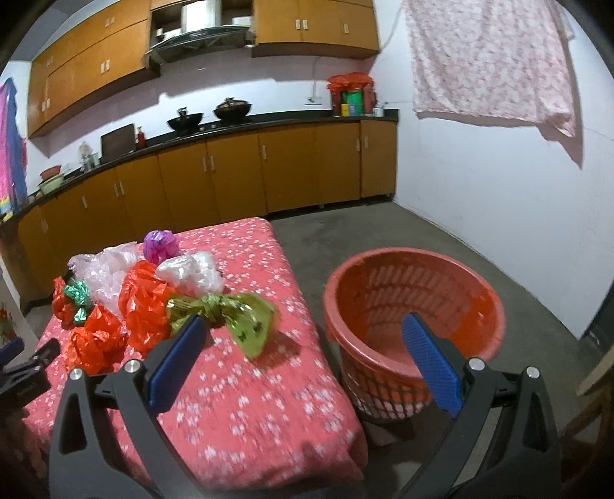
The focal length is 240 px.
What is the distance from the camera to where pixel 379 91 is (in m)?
1.748

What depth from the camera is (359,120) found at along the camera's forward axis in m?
1.607

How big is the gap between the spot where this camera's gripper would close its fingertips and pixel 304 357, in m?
0.132

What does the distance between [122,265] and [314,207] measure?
5.628ft

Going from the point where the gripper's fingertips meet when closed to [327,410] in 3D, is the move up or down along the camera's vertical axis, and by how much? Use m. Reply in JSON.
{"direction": "down", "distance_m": 0.111}

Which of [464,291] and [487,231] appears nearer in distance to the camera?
[464,291]

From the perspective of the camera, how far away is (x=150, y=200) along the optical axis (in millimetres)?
1454

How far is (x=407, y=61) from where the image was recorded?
4.130 feet

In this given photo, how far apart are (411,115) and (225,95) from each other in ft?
5.192

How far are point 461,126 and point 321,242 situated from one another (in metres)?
1.198

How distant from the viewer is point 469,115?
37.92 inches

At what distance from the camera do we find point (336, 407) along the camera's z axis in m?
0.184

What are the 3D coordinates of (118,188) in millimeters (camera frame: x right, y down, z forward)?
(-1408, -471, 1314)

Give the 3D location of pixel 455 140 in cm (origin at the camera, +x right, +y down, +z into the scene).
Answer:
(95.5, -70.3, 115.6)

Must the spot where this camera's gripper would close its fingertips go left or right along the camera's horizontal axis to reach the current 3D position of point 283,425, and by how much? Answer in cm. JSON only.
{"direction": "left", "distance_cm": 2.1}

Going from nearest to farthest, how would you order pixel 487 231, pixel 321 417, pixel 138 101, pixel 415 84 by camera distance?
pixel 321 417 < pixel 487 231 < pixel 415 84 < pixel 138 101

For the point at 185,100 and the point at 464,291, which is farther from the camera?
the point at 185,100

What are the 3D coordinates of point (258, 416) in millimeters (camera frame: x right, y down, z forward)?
(-44, 153, 176)

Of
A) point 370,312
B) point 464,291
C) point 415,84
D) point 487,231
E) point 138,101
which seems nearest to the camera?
point 464,291

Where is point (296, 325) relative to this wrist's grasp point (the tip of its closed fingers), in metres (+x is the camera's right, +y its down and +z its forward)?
(-0.012, 0.055, 0.150)

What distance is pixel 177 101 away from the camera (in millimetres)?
1567

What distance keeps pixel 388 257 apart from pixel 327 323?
0.640 feet

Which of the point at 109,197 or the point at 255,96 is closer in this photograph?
the point at 109,197

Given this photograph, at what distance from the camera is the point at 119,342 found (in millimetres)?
230

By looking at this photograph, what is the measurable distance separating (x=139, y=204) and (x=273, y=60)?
1710 mm

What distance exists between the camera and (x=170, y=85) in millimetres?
1471

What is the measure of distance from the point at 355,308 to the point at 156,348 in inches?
15.14
